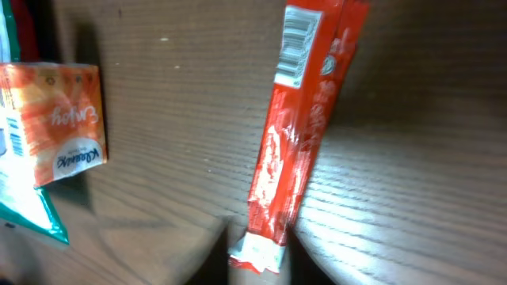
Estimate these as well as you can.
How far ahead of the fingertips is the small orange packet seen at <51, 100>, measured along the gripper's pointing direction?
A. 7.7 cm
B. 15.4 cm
A
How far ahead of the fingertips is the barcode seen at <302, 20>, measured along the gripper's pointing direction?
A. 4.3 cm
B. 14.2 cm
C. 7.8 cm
A
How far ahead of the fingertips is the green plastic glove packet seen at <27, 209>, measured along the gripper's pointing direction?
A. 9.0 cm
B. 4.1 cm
A
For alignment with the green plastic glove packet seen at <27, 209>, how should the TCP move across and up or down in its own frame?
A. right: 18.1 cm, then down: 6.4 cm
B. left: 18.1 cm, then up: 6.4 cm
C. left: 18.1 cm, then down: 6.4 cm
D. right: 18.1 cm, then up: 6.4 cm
C
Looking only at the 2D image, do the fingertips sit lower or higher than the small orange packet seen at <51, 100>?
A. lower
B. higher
A
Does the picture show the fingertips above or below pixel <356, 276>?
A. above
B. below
A
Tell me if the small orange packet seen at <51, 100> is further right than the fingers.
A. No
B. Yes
A
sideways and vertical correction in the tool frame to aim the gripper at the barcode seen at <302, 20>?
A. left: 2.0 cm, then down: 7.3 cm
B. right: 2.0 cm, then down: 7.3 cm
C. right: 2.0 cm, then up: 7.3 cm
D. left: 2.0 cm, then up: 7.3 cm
C
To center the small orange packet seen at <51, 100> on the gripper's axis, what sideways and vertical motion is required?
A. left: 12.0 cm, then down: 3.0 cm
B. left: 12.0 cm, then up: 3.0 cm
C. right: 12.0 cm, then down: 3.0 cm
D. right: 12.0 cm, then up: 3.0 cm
B
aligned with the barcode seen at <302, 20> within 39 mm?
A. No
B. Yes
A
